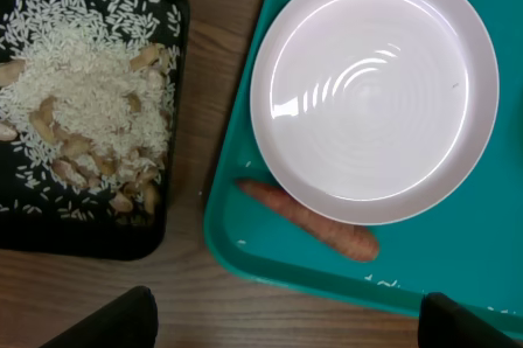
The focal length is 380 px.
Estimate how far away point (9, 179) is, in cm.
26.8
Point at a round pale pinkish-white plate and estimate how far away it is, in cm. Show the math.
Position in the image: (375, 89)
Edge pixels: (251, 93), (497, 93)
Apparent span = 497 − 251 = 246 px
Physical span ≈ 18.6 cm
Depth = focal length × physical span ÷ apparent span = 380 × 18.6 ÷ 246 = 28.7 cm
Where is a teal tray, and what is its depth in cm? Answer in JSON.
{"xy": [492, 249], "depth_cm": 33.4}
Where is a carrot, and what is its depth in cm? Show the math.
Position in the image: (349, 237)
Edge pixels: (235, 182), (377, 253)
Apparent span = √((377 − 235)² + (253 − 182)²) = 159 px
Physical span ≈ 12.3 cm
Depth = focal length × physical span ÷ apparent span = 380 × 12.3 ÷ 159 = 29.4 cm
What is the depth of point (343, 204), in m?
0.297
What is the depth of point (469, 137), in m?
0.296
